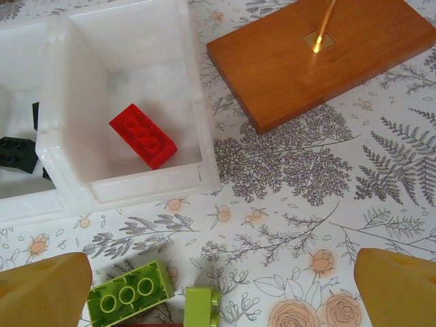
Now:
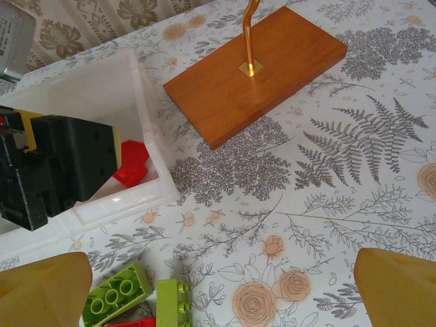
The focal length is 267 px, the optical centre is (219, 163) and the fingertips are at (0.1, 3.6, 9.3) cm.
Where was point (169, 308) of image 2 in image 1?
[200, 321]
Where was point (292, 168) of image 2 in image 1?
[353, 173]
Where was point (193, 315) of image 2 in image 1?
out of view
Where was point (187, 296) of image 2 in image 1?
[217, 306]
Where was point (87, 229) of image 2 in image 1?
[101, 208]
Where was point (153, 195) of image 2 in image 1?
[190, 181]
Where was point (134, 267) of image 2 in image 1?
[157, 264]
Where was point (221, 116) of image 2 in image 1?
[277, 95]
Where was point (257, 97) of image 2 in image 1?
[323, 79]
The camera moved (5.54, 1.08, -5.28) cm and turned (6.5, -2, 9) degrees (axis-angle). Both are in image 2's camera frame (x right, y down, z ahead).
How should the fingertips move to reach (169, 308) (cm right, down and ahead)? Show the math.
Match in image 1: (200, 321)
Lens distortion: small
With the camera's turn undone = (200, 321) rotated by (-6.5, 2, -9) degrees = (238, 365)
Disparity in x = 238 - 169 = 69 px
Pixels from centre = 238 - 219 = 19 px
Depth = (focal length × move right - pixels from centre × move ahead) / disparity = (267 × 5.54 - 19 × (-5.28)) / 69 = (1479.18 - (-100.32)) / 69 = 1579.5 / 69 = 22.9 cm
Right of the camera ≈ -4.3 cm
Down from the camera ≈ 12.6 cm
Offset = (right, down, depth) - fingertips = (-4.3, 12.6, 22.9) - (0.1, 3.6, 9.3) = (-4.4, 9.0, 13.6) cm
Would closing now pinch that exact spot? no
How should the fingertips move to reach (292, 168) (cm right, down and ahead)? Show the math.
Match in image 1: (353, 173)
Lens distortion: small
With the camera's turn undone = (353, 173) rotated by (-6.5, 2, -9) degrees = (368, 181)
Disparity in x = 368 - 292 = 76 px
Pixels from centre = 368 - 219 = 149 px
Depth = (focal length × move right - pixels from centre × move ahead) / disparity = (267 × 5.54 - 149 × (-5.28)) / 76 = (1479.18 - (-786.72)) / 76 = 2265.9 / 76 = 29.8 cm
Right of the camera = (x - centre x) × depth / focal length = (292 - 219) × 29.8 / 267 = 8.1 cm
Down from the camera = (y - centre y) × depth / focal length = (168 - 163) × 29.8 / 267 = 0.6 cm
Offset = (right, down, depth) - fingertips = (8.1, 0.6, 29.8) - (0.1, 3.6, 9.3) = (8.0, -3.0, 20.5) cm
Would closing now pinch that exact spot? no
